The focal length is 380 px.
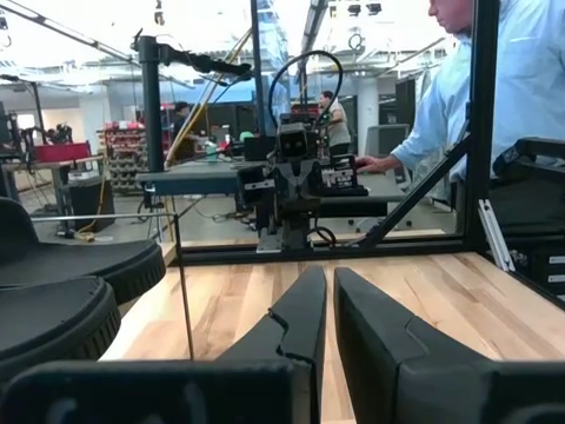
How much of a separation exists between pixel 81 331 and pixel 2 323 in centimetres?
3.4

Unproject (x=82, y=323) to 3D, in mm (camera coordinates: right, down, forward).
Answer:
(-90, 50, 174)

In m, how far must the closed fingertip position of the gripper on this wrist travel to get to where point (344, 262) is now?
0.638

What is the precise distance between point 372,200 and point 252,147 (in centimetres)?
43.5

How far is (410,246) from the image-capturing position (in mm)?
754

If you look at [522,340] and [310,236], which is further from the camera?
[310,236]

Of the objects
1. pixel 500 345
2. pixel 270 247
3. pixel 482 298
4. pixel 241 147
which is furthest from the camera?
pixel 241 147

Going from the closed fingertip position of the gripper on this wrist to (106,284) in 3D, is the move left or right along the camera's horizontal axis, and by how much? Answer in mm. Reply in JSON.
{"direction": "left", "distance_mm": 106}

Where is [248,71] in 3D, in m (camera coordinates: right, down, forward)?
(-0.113, -0.482, 1.316)

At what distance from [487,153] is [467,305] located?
0.320 meters

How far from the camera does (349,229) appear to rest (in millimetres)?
927

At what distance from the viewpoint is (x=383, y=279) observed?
0.641 metres

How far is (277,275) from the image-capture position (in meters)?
0.683

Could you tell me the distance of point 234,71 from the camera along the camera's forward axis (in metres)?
1.300

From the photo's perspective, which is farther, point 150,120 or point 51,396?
point 150,120

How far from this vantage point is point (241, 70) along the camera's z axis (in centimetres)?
130.6

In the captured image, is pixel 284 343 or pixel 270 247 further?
pixel 270 247

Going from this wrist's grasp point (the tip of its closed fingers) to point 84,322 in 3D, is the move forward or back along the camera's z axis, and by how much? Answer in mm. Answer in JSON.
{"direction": "forward", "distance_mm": 66}

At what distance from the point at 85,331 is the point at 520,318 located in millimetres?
516

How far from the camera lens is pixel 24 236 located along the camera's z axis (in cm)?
31.3

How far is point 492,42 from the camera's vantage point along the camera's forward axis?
65.2cm

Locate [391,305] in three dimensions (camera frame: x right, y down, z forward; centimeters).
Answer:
(2.3, 1.9, 7.8)

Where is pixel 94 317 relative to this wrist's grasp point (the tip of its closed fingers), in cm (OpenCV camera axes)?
(-10.2, 3.0, 7.3)

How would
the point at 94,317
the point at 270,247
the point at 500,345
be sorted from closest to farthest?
the point at 94,317, the point at 500,345, the point at 270,247

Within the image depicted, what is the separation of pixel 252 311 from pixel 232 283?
118 mm

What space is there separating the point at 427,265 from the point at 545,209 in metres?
0.291

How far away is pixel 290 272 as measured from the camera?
0.692 meters
